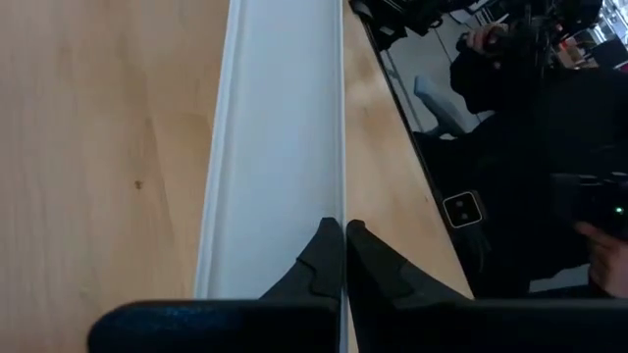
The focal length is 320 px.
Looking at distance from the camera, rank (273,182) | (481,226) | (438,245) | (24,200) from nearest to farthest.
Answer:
1. (273,182)
2. (24,200)
3. (438,245)
4. (481,226)

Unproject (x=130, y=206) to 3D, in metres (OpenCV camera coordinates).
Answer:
(-0.112, 0.016, 0.190)

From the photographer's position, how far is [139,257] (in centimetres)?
18.2

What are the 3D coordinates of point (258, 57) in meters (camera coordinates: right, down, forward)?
(-0.025, -0.052, 0.135)

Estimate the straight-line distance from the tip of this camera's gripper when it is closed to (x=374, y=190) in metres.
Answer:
0.261

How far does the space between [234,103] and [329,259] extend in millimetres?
80

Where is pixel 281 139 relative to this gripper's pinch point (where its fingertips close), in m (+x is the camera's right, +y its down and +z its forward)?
(-0.024, -0.034, 0.014)

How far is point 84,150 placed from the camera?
0.185 metres

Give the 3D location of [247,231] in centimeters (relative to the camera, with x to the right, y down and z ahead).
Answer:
(-2.4, 1.9, 11.2)

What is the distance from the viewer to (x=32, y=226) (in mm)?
156

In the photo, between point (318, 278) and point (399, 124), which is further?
point (399, 124)

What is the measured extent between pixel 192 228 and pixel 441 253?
0.313m

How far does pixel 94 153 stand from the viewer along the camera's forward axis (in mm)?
188

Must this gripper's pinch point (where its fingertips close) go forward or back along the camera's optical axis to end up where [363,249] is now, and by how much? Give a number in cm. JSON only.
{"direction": "back", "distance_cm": 2.8}

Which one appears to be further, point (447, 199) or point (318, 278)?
point (447, 199)

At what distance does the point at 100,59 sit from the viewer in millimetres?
214

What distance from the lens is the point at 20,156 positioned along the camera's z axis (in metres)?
0.164

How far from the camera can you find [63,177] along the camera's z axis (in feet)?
0.568

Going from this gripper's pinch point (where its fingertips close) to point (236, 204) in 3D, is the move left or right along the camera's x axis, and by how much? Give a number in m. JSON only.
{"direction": "left", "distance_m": 0.039}

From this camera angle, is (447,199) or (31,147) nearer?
(31,147)

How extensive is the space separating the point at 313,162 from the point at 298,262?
53 millimetres

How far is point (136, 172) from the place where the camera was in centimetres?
20.0

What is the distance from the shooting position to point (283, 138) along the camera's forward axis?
0.123 metres

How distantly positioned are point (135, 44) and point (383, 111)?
1.065 ft

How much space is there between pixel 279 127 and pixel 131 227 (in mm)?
122

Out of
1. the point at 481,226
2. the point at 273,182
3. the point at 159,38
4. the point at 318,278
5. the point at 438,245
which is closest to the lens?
the point at 318,278

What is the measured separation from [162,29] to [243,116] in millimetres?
191
